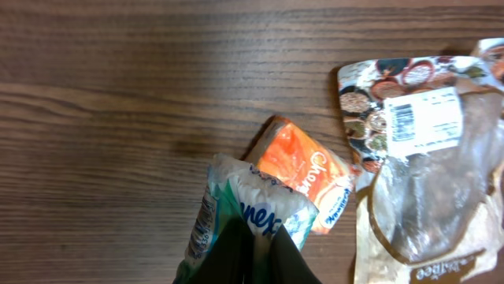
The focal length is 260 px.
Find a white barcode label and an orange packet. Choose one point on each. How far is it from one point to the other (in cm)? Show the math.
White barcode label: pixel (424, 113), depth ≈ 16.6 cm
Orange packet: pixel (287, 155), depth ≈ 16.3 cm
Offset across the image ≈ 9.3 cm
Depth offset = 16.6 − 16.3 = 0.3 cm
Distance = √(offset across the image² + depth offset²) = √(9.3² + 0.3²) = 9.3 cm
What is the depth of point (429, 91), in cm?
16.6
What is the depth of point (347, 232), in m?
0.218
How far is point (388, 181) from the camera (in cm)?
18.5
